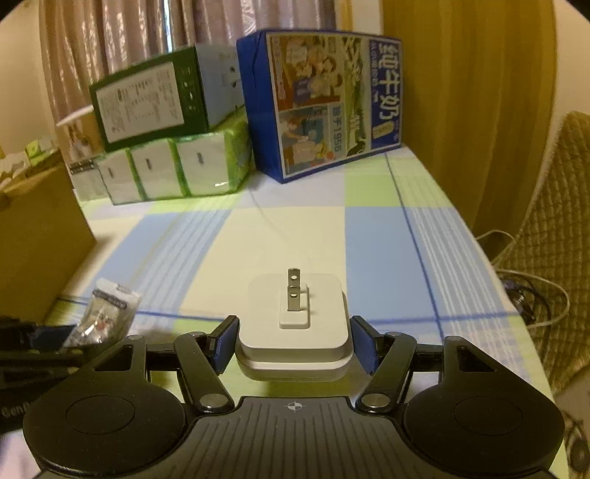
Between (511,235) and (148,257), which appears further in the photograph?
(511,235)

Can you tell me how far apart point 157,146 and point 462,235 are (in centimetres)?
42.4

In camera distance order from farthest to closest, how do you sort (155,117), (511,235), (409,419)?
(511,235)
(155,117)
(409,419)

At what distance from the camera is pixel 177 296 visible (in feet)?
0.811

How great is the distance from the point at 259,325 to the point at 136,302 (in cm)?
10.8

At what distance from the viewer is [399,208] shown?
330 millimetres

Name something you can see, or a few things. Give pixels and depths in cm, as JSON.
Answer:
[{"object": "white plug adapter", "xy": [293, 332], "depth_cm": 11.9}]

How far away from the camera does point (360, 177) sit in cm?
40.3

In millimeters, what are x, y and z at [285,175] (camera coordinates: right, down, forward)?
(-12, -116, 395)

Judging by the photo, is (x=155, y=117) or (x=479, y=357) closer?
(x=479, y=357)

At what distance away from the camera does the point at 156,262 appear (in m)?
0.289

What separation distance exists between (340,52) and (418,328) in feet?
1.255

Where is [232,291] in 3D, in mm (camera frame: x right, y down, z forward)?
(-56, 33, 248)

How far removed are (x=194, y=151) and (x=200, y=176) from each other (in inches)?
1.57

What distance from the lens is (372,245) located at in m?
0.280

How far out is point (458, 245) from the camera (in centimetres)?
26.6

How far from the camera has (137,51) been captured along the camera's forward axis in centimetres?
100.2

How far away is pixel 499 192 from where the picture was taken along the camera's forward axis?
594 mm
